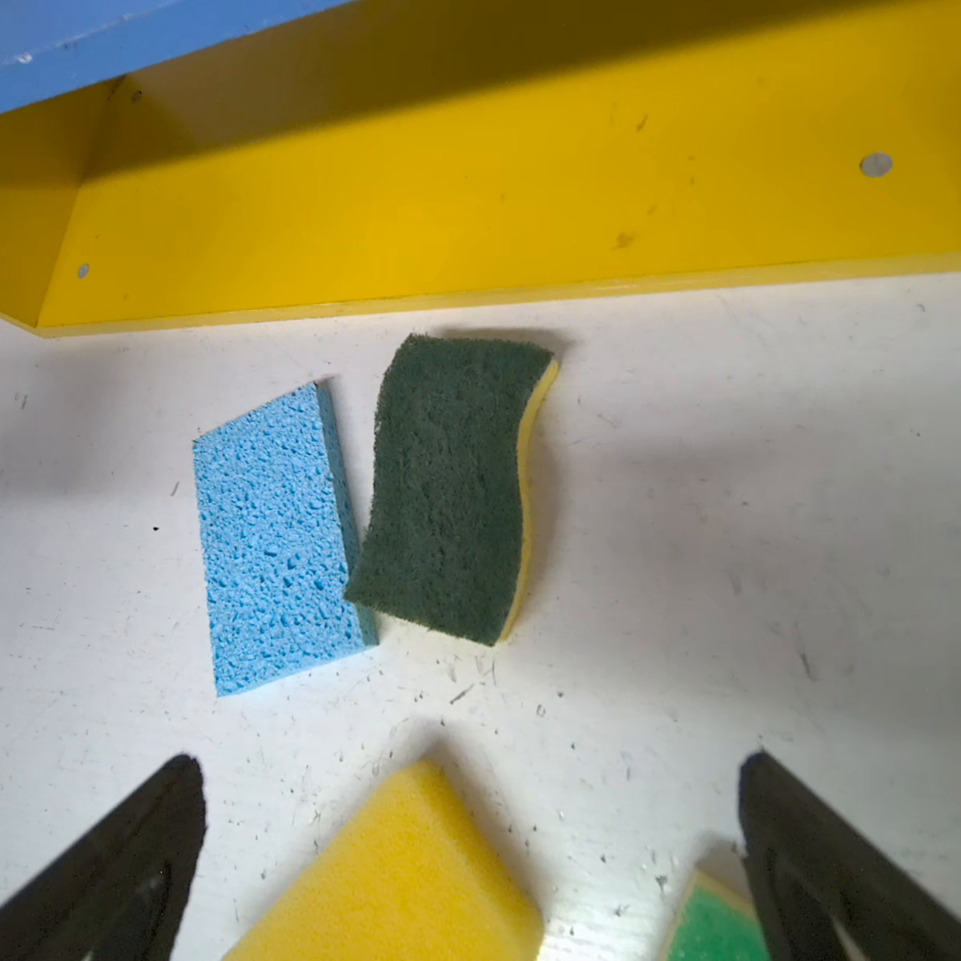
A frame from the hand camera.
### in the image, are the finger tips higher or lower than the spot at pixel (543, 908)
Higher.

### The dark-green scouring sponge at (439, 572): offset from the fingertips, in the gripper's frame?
Left by 13 mm, down by 34 mm and forward by 106 mm.

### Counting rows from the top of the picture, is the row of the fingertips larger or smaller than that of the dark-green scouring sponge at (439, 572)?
Larger.

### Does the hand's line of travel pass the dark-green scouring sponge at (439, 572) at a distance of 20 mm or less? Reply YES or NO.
NO.

